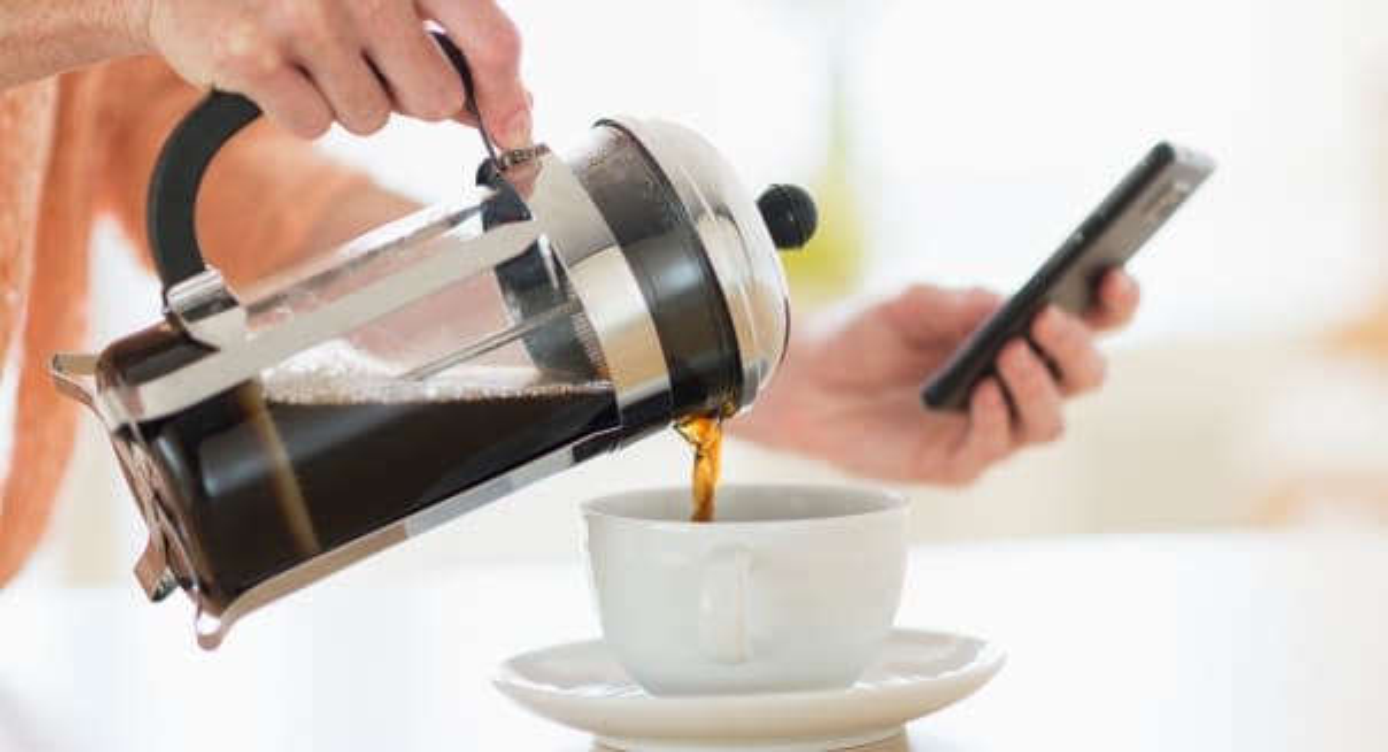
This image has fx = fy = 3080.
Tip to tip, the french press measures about 21.3 centimetres.
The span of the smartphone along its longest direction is 14.5 centimetres.
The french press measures 13.8 centimetres across.
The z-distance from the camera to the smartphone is 121.3 centimetres.
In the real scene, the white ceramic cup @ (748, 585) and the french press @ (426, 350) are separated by 12.0 centimetres, point to point.
